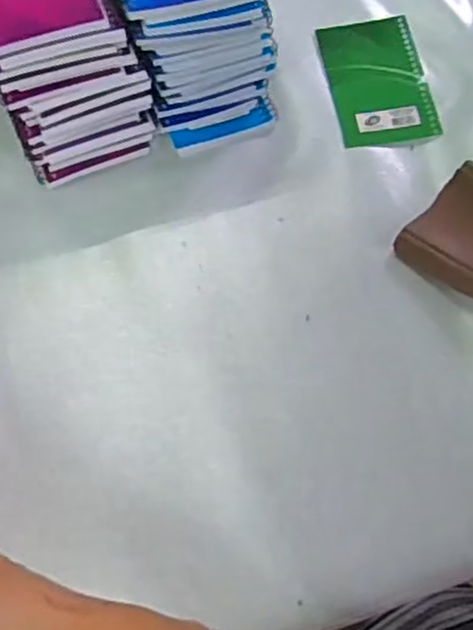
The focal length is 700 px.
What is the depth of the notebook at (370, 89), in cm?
57.0
